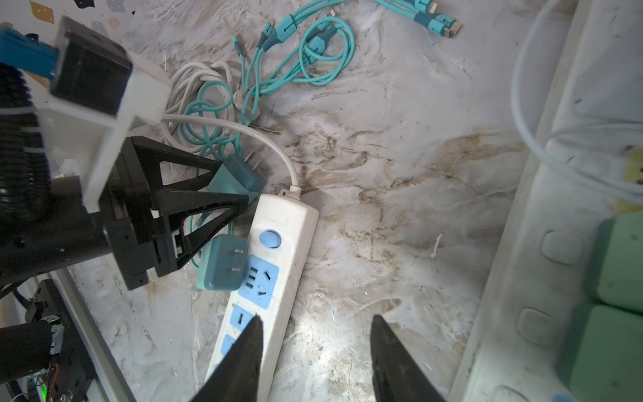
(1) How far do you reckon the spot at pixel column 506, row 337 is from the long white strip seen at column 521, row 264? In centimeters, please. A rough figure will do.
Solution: roughly 4 centimeters
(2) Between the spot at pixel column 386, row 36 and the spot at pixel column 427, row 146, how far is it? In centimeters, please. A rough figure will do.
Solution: Approximately 11 centimeters.
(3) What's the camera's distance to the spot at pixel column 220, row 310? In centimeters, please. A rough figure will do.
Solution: Roughly 23 centimeters.
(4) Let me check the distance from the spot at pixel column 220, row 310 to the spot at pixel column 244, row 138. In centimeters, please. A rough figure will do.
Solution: I get 18 centimeters.
